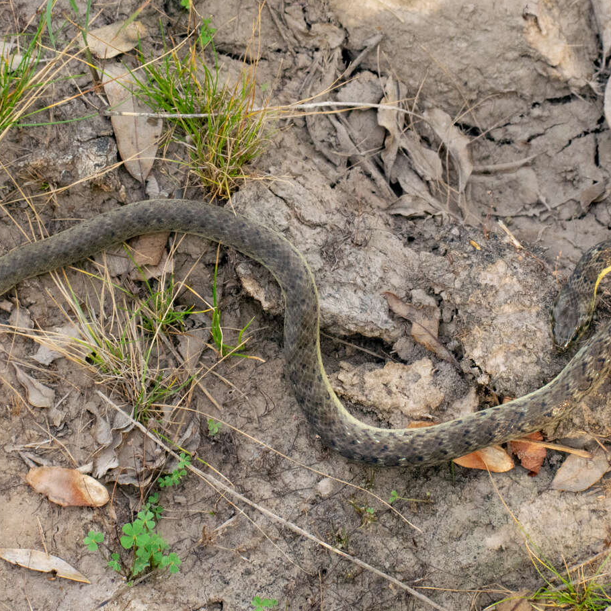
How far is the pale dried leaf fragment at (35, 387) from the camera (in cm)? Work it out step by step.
Edges: (14, 369), (55, 397)
Physical size ≈ 23.3 cm
Apparent size = √((55 - 14)² + (397 - 369)²) = 50 px
Focal length ≈ 790 px
Depth = focal length × physical size / apparent size = 790 × 23.3 / 50 = 368.1 cm
